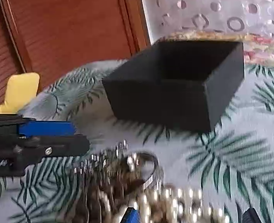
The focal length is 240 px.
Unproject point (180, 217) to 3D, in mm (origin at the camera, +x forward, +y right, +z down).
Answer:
(145, 27, 70)

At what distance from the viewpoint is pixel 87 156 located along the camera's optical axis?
0.831ft

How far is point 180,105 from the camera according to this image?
0.731ft

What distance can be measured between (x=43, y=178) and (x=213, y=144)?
18.4cm

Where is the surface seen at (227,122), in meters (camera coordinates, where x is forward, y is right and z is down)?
(0.233, 0.092, 0.010)

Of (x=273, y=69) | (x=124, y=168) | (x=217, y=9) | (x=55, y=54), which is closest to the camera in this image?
(x=124, y=168)

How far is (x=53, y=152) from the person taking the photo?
0.18m

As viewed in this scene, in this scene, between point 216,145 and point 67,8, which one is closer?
point 216,145

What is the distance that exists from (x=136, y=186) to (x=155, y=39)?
2.43 m

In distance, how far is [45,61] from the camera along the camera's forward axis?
3.304ft

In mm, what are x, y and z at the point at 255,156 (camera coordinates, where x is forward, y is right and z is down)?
(183, 100, 37)

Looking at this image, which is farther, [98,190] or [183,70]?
[183,70]

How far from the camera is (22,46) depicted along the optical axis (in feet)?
2.94

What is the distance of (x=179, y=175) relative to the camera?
19.2 cm

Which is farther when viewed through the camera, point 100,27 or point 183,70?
point 100,27

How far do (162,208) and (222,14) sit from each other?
213.4 cm

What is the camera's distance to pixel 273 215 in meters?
0.13

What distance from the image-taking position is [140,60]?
0.32 meters

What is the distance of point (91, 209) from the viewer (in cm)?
16.9

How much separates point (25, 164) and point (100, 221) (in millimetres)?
66

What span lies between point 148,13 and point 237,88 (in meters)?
2.28

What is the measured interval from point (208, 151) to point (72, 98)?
0.895 feet

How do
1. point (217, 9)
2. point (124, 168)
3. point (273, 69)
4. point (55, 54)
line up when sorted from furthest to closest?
point (217, 9) → point (55, 54) → point (273, 69) → point (124, 168)
